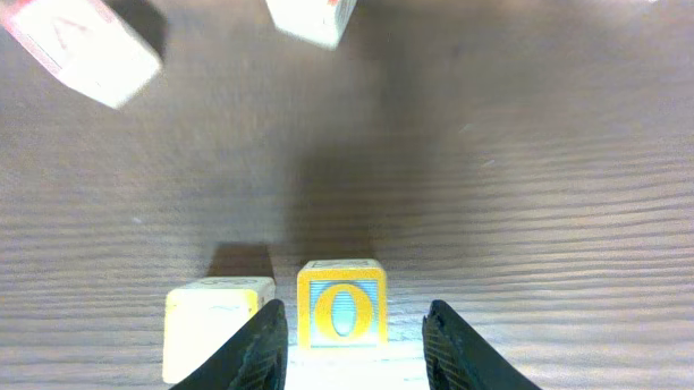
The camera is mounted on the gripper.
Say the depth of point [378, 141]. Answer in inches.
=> 6.2 inches
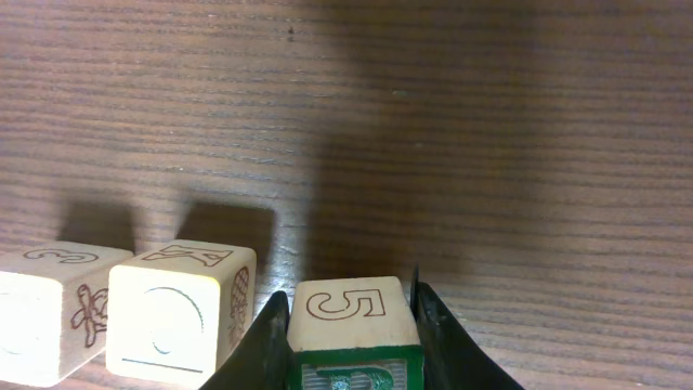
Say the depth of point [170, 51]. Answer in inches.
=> 4.5 inches
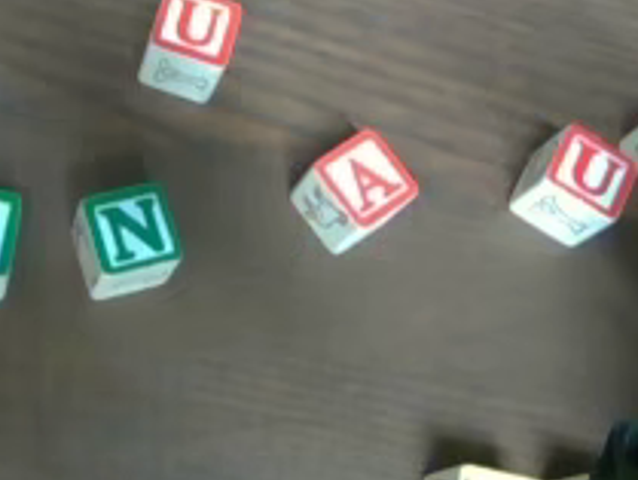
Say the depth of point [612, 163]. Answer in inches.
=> 16.0 inches
